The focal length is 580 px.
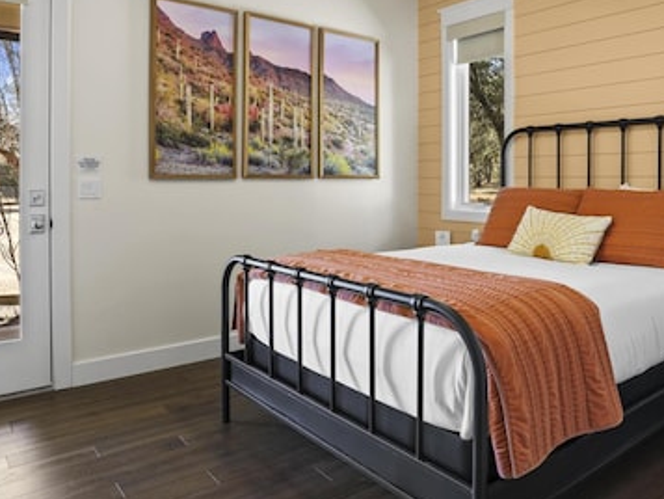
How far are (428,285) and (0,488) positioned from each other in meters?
1.80

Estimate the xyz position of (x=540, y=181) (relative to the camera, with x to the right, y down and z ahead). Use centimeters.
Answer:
(146, -48, 390)

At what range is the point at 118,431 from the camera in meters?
2.93

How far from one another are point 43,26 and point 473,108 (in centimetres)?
303

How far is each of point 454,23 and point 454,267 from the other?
8.75 feet

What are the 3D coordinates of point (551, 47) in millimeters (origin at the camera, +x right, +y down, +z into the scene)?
(1513, -1389, 3739)

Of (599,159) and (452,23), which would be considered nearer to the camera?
(599,159)

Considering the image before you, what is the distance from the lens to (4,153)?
10.7 feet

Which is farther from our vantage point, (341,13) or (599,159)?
(341,13)

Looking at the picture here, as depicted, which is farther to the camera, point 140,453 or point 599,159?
point 599,159

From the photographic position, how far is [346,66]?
14.5 ft

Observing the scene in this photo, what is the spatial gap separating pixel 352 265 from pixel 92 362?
6.04 ft

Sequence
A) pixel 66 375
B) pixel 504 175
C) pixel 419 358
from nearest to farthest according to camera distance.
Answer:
pixel 419 358 → pixel 66 375 → pixel 504 175

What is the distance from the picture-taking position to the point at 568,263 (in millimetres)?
2847

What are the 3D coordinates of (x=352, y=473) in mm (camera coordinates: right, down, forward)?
(94, 889, 2425)

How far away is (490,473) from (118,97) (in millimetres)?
2947

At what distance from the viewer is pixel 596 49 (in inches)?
137

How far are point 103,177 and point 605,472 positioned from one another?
3009 millimetres

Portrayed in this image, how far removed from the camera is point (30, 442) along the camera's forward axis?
2839 mm

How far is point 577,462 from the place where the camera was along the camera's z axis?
1.89 metres

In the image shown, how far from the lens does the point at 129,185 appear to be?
3605mm

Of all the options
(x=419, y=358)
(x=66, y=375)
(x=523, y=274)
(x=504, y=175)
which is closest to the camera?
(x=419, y=358)

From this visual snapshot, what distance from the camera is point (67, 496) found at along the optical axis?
236 centimetres
